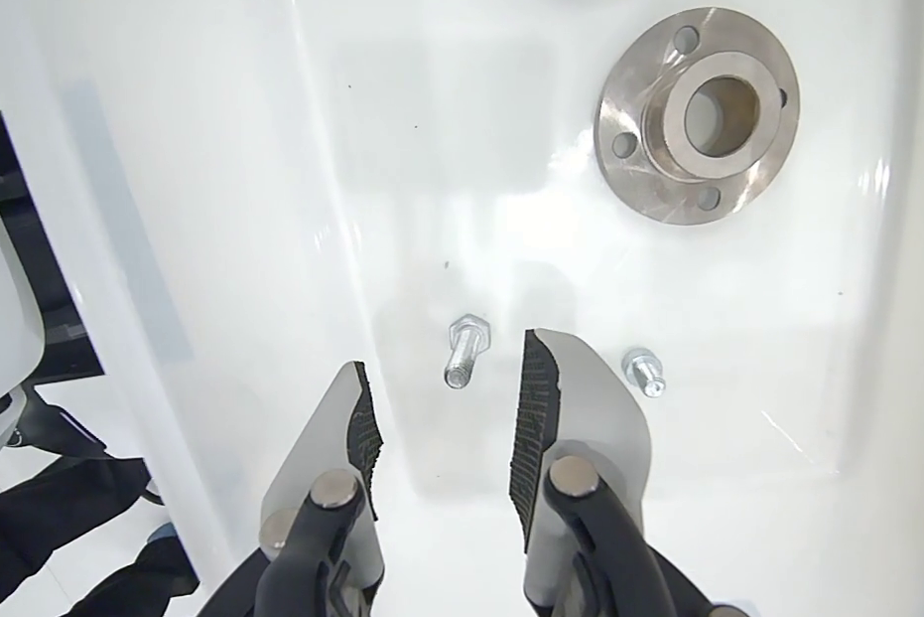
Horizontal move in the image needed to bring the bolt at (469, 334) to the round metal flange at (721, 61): right.
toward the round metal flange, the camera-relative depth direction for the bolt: closer
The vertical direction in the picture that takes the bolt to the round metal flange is up.
